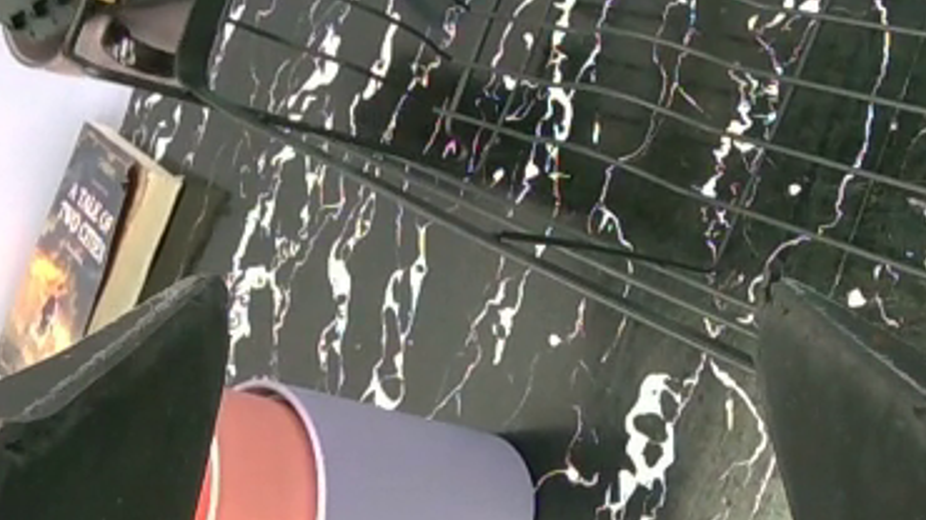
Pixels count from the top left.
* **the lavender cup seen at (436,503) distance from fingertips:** 243 millimeters
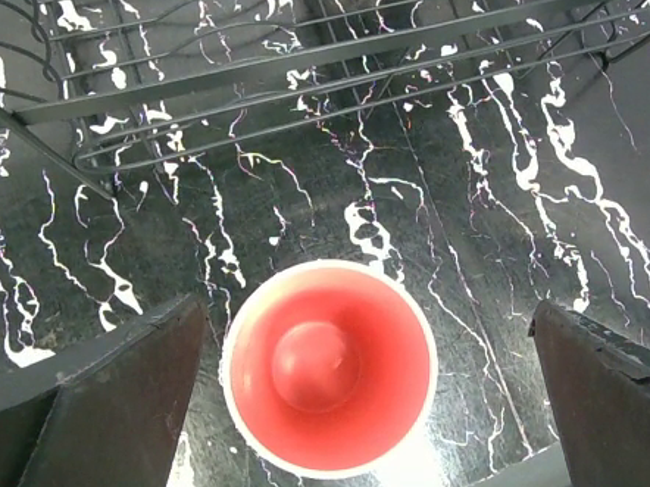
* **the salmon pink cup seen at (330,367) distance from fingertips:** 168 millimeters
